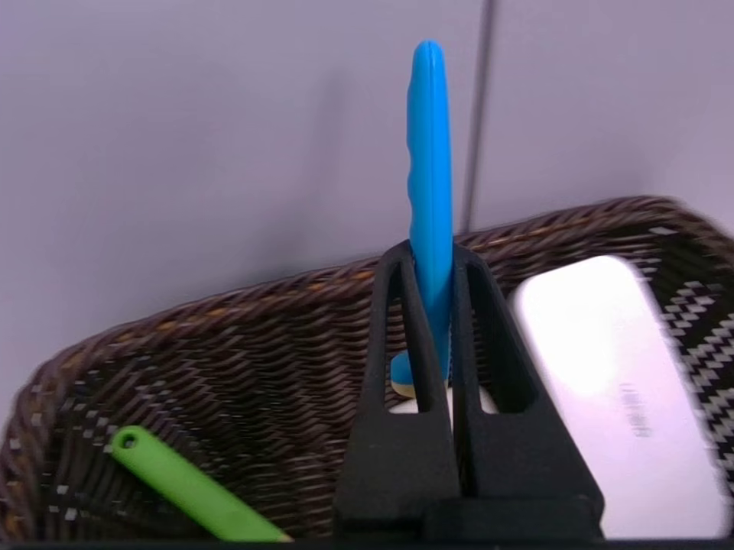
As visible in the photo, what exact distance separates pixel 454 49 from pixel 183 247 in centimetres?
12.8

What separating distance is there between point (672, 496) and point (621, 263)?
0.099 meters

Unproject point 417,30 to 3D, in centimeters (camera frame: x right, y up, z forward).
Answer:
(1.6, 7.8, 15.6)

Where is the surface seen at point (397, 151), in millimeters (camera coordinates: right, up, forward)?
(12, 48, 189)

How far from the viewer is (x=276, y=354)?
222 mm

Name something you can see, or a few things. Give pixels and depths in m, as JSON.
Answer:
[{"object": "blue handle", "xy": [430, 153], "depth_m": 0.113}, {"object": "flat white box", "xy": [614, 383], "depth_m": 0.203}, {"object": "green-handled spoon", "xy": [186, 488], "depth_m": 0.201}]

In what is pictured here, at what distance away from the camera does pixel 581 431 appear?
0.643 ft

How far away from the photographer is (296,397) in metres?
0.243

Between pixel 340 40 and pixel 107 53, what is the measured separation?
2.68 inches

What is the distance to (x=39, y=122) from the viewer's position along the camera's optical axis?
0.155 metres

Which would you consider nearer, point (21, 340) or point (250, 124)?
point (250, 124)

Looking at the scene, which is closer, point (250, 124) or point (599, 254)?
point (250, 124)

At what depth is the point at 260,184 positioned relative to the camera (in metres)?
0.188

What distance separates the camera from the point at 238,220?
19.9cm

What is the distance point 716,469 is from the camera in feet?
0.655

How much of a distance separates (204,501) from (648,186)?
246mm

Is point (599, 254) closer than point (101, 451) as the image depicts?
No

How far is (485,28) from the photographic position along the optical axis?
16.0 cm
